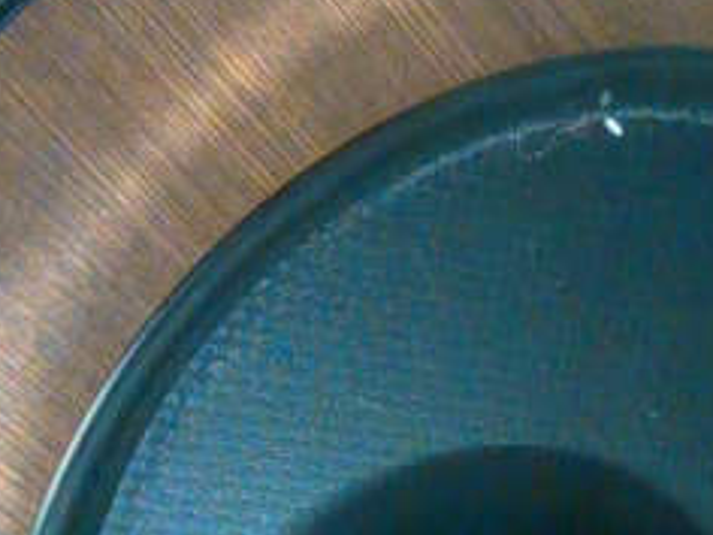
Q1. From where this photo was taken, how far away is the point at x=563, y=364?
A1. ~27.9 cm

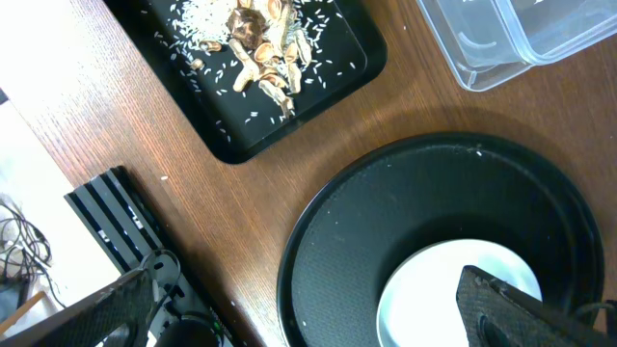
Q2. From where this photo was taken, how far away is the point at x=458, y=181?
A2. ~34.1 cm

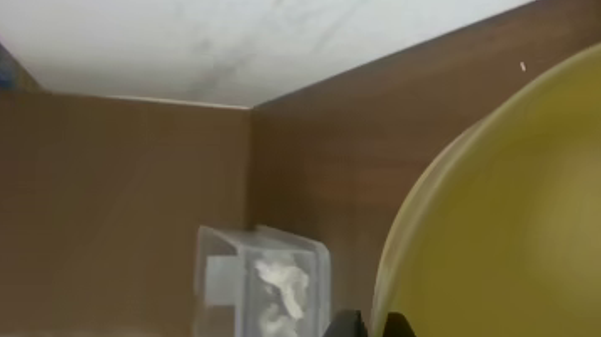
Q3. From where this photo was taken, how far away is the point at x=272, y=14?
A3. ~43.0 cm

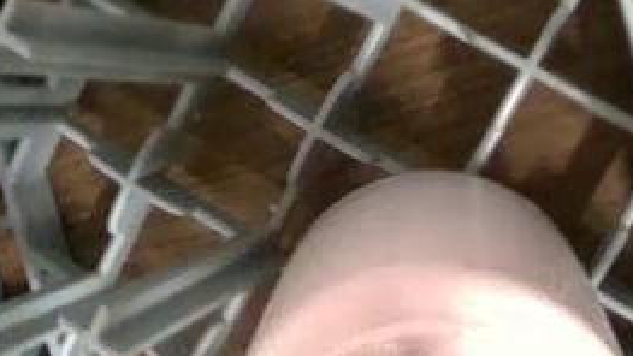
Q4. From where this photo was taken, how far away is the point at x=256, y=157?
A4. ~21.6 cm

